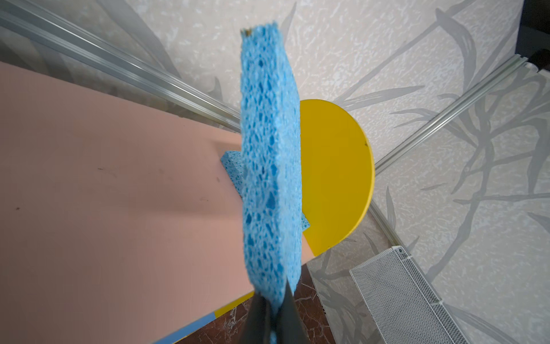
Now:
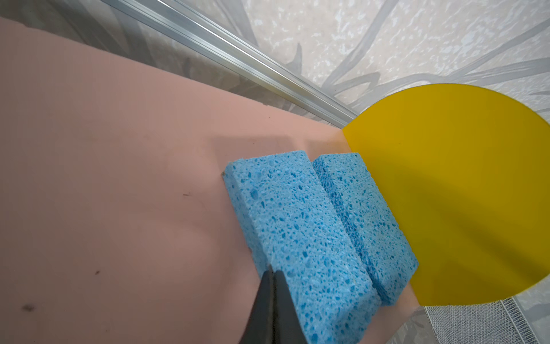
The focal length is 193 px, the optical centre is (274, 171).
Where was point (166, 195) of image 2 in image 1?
[85, 167]
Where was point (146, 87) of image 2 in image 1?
[68, 97]
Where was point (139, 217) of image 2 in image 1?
[60, 179]
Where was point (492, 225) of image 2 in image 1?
[340, 183]
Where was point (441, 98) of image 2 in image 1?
[307, 109]
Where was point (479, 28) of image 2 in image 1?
[341, 69]
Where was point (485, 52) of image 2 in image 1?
[350, 85]
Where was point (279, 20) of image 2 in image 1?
[196, 59]
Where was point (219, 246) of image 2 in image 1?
[131, 203]
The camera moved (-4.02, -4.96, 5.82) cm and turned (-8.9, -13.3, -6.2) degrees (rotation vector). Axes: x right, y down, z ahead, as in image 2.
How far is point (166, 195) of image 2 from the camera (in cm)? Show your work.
In image 1: (85, 167)
Lens distortion: small
Corrected for the turn = (85, 167) rotated by (8.9, 13.3, 6.2) degrees = (157, 124)
Parallax in y = 124 − 195 = -71 px
Pixels from centre = 124 − 171 = -47 px
Depth = (focal length × move down − pixels from centre × move ahead) ÷ parallax = (193 × (-4.96) − (-47) × 5.82) ÷ (-71) = (-957.28 − (-273.54)) ÷ (-71) = -683.74 ÷ (-71) = 9.6 cm
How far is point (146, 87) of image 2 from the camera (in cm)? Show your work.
In image 1: (68, 97)
Lens distortion: small, but non-square pixels can throw off triangulation
Depth by eye ≈ 12.2 cm
